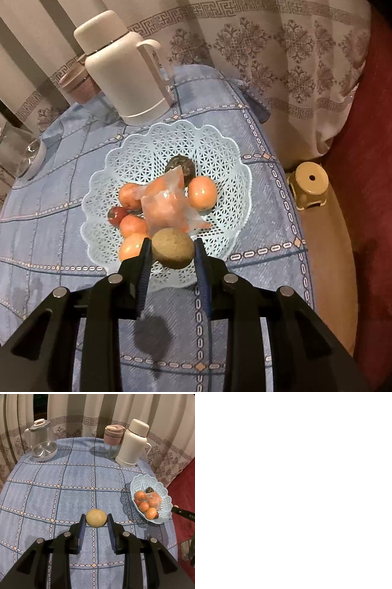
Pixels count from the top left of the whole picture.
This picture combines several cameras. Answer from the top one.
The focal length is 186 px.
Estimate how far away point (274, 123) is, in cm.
62.5
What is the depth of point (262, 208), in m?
0.206
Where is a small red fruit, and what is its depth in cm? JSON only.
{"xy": [117, 216], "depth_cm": 23.3}
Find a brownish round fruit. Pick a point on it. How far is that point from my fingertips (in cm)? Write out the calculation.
Where the fingertips would meet: pixel (172, 248), depth ~ 12.9 cm
Brownish round fruit: pixel (172, 248), depth ~ 11.0 cm
Forward = object depth - fingertip depth = 11.0 - 12.9 = -1.9 cm
Right of the fingertips ~ 0.0 cm
Down from the fingertips ~ -0.6 cm
Straight-line distance = sqrt(forward**2 + right**2 + down**2) = sqrt((-1.9)**2 + 0.0**2 + (-0.6)**2) = 2.0 cm
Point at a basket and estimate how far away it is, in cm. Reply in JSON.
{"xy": [219, 151], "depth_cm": 22.1}
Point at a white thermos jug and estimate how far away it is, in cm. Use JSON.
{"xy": [125, 78], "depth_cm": 27.0}
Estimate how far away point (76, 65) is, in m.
0.262
